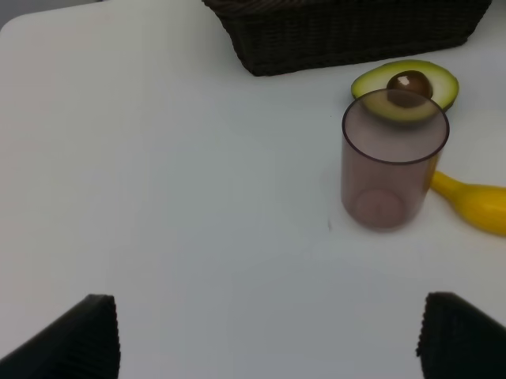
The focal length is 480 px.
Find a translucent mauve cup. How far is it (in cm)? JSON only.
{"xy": [392, 144], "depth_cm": 34.5}
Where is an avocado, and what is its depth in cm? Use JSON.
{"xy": [424, 78], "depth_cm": 41.3}
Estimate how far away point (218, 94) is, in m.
0.47
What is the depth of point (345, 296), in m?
0.34
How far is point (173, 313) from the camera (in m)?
0.34
